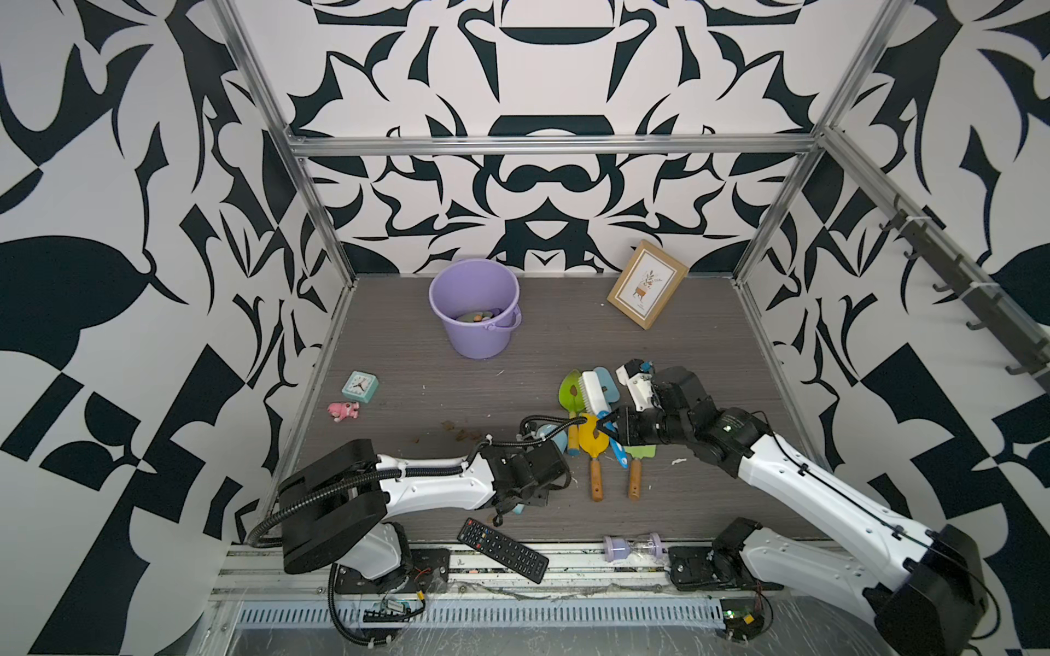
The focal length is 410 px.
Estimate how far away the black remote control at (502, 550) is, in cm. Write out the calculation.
Actual span ≈ 17.5 cm
Endpoints: (461, 526), (544, 573)
Span in the image = √((544 - 461)² + (573 - 526)²) = 95 px
Distance = focal length · actual span / span in the image = 410 · 17.5 / 95 = 75.5 cm
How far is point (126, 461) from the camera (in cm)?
57.5
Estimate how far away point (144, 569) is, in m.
0.604
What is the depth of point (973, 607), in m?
0.424
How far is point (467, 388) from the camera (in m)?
1.011
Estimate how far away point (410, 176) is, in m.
1.015
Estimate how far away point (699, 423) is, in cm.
60.0
